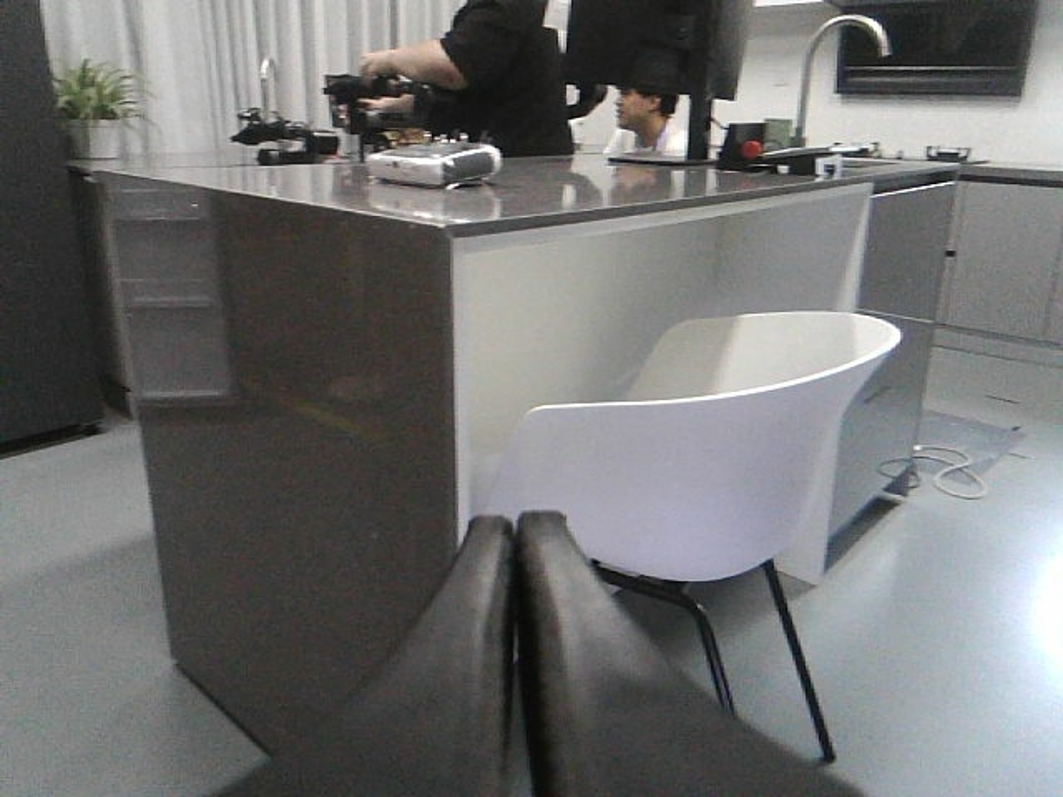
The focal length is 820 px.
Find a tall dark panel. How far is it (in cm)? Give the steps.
Pixel: (34, 218)
Edges: (51, 75), (51, 440)
Size in the image = 440 − 75 = 365 px
Actual size ≈ 110.1 cm
Depth = focal length × actual size / size in the image = 820 × 110.1 / 365 = 247.3 cm
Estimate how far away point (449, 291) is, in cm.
82.8
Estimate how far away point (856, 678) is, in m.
1.587
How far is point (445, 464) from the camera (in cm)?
90.0
